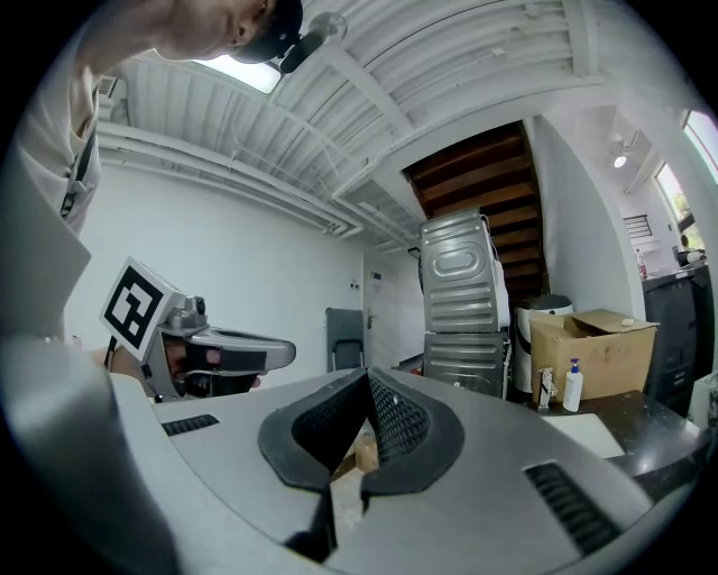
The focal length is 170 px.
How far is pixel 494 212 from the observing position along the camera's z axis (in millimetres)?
1537

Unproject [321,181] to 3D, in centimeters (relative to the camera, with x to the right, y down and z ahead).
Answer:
(-52.3, -126.3, 182.2)

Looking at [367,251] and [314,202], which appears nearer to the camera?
[314,202]

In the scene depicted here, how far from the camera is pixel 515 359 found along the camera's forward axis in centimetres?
116.2

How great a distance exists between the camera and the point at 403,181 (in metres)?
1.573

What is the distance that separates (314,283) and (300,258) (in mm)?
366

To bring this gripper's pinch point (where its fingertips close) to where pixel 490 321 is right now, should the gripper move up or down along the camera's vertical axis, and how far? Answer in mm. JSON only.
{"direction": "down", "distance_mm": 152}

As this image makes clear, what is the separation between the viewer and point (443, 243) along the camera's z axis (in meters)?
1.094

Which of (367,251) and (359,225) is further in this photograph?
(367,251)

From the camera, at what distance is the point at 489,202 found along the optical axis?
1.412 metres

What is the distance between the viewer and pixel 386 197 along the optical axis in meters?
2.166

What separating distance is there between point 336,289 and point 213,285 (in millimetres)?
1494

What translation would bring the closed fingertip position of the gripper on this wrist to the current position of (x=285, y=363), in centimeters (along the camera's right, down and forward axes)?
(-7.6, 2.8, 5.2)

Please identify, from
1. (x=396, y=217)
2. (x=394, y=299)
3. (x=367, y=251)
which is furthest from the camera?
(x=394, y=299)

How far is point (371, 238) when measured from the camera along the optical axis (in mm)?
3144

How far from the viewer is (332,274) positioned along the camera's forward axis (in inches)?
93.56

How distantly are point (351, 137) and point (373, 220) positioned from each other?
3.479 ft

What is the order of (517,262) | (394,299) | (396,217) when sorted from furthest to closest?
1. (394,299)
2. (396,217)
3. (517,262)

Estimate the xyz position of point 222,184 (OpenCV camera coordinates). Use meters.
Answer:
(-1.455, -1.038, 1.277)

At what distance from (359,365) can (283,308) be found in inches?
50.33

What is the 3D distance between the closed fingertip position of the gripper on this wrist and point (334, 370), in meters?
2.058

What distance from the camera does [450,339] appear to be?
976 millimetres

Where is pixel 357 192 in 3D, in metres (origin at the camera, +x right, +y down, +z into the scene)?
(-0.099, -1.233, 2.068)

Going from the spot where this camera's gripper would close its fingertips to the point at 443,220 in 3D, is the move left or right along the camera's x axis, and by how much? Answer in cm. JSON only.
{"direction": "right", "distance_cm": 57.5}

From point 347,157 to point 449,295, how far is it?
4.846 feet

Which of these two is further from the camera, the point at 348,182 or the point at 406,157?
the point at 348,182

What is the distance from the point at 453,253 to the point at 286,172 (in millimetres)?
1943
